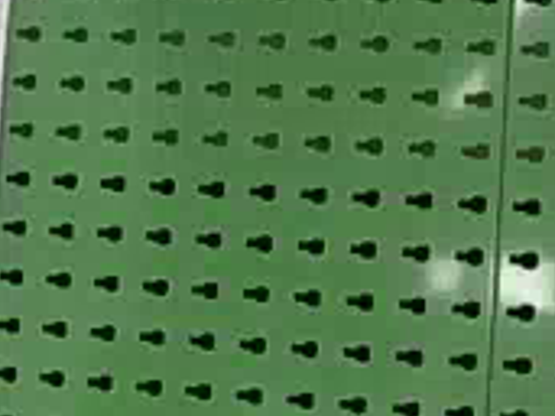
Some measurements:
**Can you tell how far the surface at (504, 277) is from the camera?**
Approx. 0.686 m

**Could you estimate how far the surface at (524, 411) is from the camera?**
Approx. 0.677 m

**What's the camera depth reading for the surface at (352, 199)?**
Approx. 0.690 m

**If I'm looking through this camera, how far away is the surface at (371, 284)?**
Approx. 0.684 m

